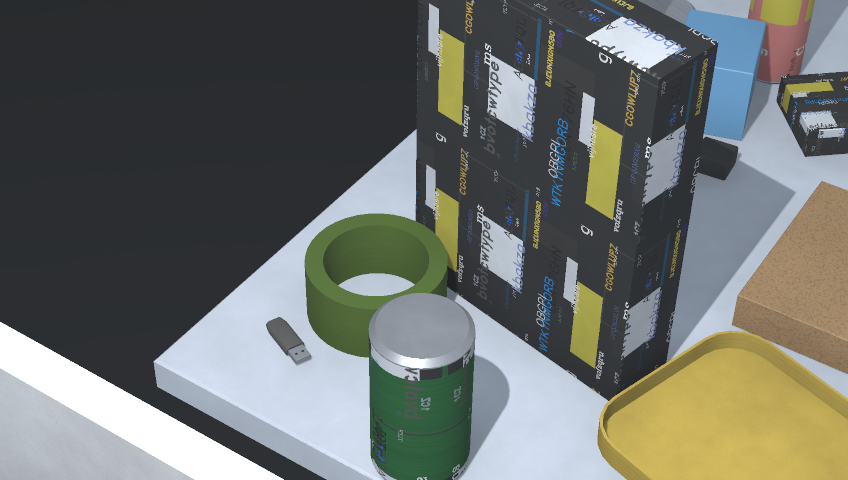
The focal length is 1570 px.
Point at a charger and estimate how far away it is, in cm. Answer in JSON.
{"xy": [717, 158], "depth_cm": 126.0}
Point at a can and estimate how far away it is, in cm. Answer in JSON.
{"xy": [421, 387], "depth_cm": 95.4}
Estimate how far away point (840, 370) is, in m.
1.11
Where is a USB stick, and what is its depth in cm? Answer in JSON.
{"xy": [288, 340], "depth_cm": 111.4}
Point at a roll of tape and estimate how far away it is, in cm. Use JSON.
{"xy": [363, 256], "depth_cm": 116.7}
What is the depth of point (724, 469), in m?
1.04
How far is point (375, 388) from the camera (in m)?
0.98
